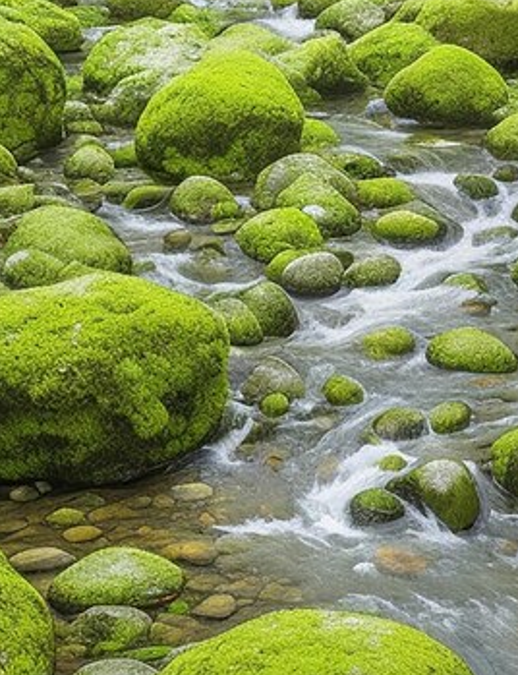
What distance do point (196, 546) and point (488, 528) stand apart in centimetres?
141

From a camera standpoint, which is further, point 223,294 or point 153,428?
point 223,294

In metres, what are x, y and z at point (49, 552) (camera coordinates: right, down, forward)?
(-0.96, 0.98, 5.10)

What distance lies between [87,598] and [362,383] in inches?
107

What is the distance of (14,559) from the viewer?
5038 millimetres

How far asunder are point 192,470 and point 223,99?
4.99 metres

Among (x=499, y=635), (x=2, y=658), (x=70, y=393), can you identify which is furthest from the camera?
(x=70, y=393)

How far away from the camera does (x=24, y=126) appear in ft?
35.3

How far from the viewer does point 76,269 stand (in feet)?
24.8

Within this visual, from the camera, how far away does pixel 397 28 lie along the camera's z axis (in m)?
13.1

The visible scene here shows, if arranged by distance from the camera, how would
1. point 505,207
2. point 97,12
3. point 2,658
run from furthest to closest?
1. point 97,12
2. point 505,207
3. point 2,658

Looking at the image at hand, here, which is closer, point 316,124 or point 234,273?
point 234,273

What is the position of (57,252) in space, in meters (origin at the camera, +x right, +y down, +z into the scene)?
(-1.47, -0.62, 8.07)

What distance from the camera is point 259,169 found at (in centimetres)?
1020

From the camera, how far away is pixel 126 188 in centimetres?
1000

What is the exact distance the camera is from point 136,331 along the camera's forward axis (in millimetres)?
5781

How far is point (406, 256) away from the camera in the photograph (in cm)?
877

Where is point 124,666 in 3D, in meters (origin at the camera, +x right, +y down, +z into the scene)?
(-0.50, 1.23, 4.16)

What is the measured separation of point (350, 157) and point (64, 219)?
305 cm

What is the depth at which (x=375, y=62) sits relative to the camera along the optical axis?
42.8ft

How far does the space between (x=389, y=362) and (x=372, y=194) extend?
2.84 metres

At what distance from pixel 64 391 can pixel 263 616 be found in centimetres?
181

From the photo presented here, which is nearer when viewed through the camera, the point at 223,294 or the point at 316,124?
the point at 223,294
